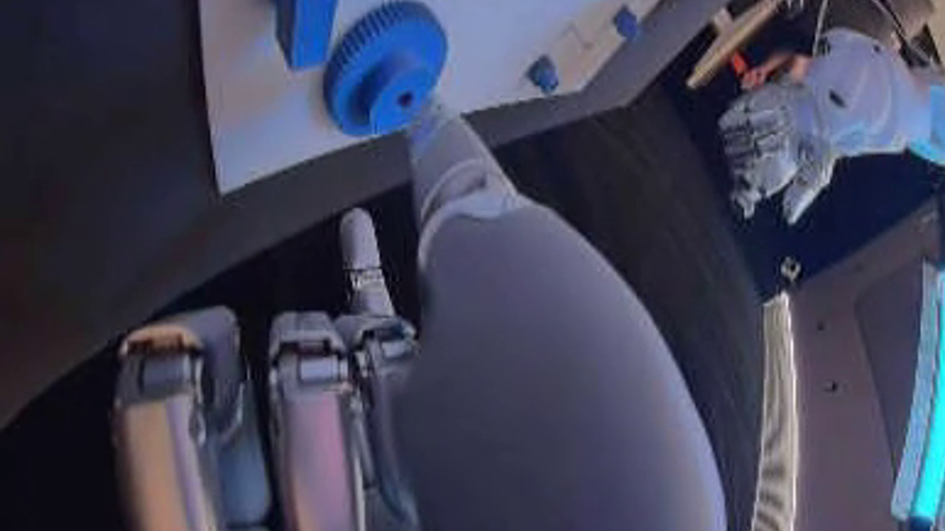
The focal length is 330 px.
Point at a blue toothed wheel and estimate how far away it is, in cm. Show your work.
Position in the image: (380, 74)
Opposite edges: (347, 130), (422, 6)
Apparent span = sqrt((422 - 347)^2 + (130 - 6)^2) = 145 px
Real span ≈ 5.4 cm
Depth = focal length * real span / apparent span = 330 * 5.4 / 145 = 12.3 cm
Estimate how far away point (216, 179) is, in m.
0.130
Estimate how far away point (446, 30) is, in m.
0.146
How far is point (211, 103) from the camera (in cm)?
9.5
